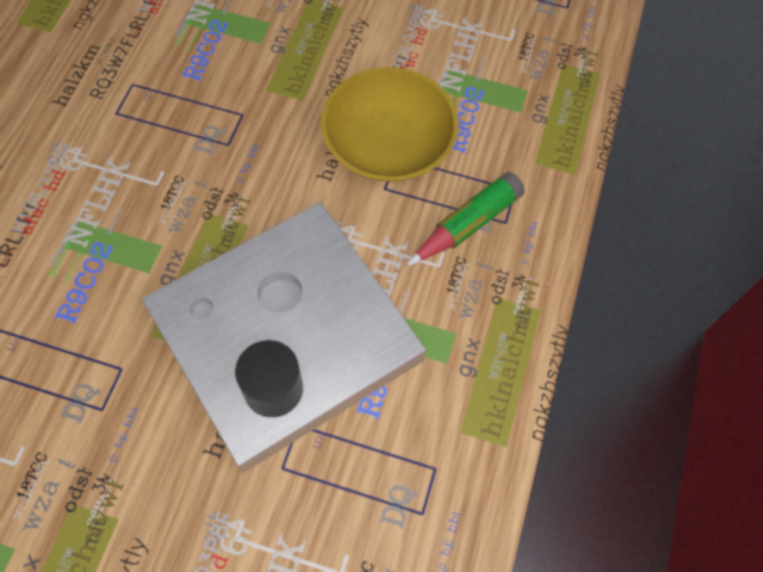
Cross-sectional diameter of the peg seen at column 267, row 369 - 32 mm
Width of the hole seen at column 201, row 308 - 13 mm
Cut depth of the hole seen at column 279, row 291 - 12 mm
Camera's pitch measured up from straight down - 25 degrees
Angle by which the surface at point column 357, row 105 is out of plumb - 47 degrees
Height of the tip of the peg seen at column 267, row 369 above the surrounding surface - 31 mm
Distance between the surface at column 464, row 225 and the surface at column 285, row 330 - 120 mm
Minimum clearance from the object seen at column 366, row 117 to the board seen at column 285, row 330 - 26 mm
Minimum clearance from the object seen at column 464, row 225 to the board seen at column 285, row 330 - 23 mm
